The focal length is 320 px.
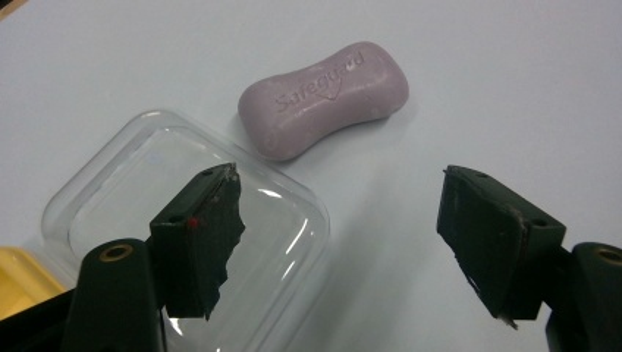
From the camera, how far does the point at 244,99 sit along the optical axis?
17.2 centimetres

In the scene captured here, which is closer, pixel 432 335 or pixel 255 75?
pixel 432 335

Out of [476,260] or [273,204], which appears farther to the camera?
[273,204]

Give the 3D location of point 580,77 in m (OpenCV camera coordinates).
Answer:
(0.169, -0.063, 0.199)

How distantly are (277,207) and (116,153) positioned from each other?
109 millimetres

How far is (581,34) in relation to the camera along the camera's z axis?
0.215 metres

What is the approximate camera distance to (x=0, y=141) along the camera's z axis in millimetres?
205

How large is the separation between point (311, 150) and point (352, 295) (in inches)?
3.27

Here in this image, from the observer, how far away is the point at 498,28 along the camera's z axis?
0.728 feet

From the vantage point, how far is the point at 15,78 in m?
0.227

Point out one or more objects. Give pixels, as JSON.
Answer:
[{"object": "clear plastic lid", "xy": [134, 182]}]

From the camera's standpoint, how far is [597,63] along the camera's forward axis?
20.3 cm

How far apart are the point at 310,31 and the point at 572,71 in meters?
0.174

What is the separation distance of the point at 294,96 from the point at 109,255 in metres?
0.119

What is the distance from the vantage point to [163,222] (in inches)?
2.74

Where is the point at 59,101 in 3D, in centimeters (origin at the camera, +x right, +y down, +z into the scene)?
(-17.2, -5.1, 21.6)

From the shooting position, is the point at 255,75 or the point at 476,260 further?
the point at 255,75

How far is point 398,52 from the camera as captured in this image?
0.216m
